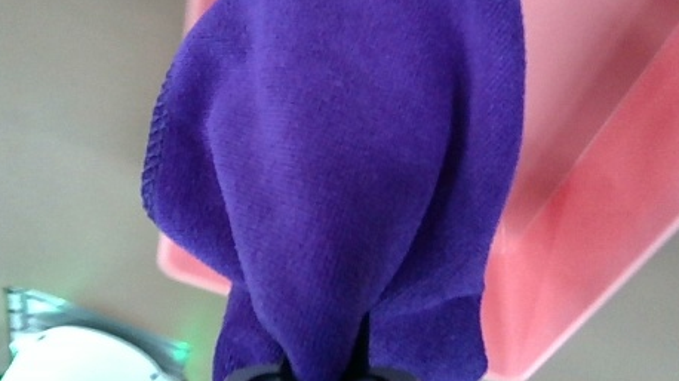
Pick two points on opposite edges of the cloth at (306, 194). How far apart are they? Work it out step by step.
Real size ≈ 9.5 cm
Opposite edges: (144, 169), (495, 223)
Size in the image = √((495 − 144)² + (223 − 169)²) = 355 px
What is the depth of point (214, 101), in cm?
14.7
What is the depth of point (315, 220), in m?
0.127
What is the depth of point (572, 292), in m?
0.328
